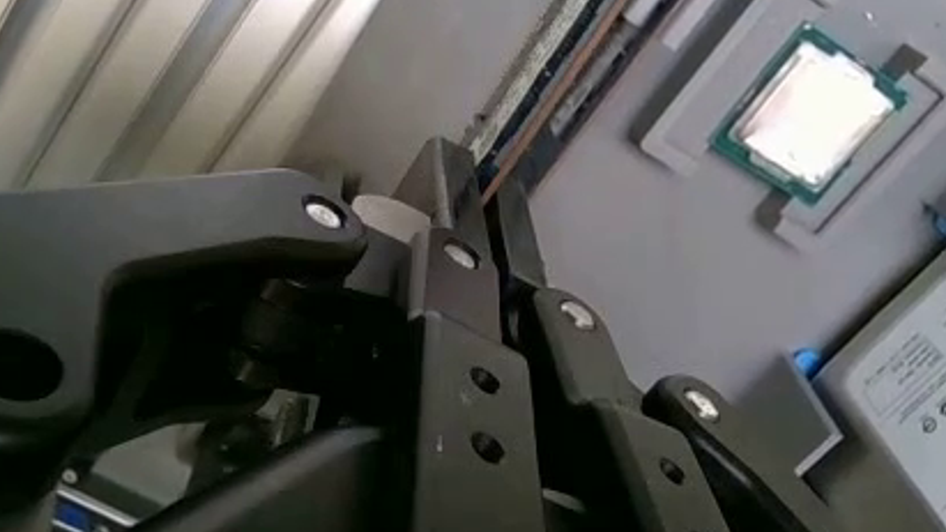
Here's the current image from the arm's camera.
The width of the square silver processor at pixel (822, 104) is 0.033 metres.
